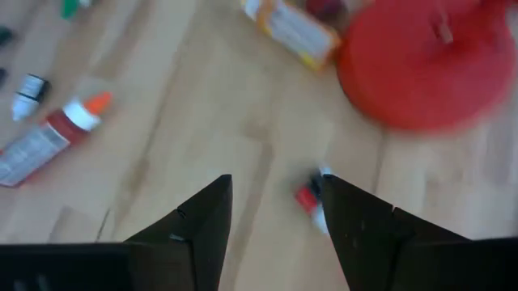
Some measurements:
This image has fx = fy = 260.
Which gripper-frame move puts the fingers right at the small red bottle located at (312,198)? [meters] right by 0.034, then down by 0.061, then forward by 0.090
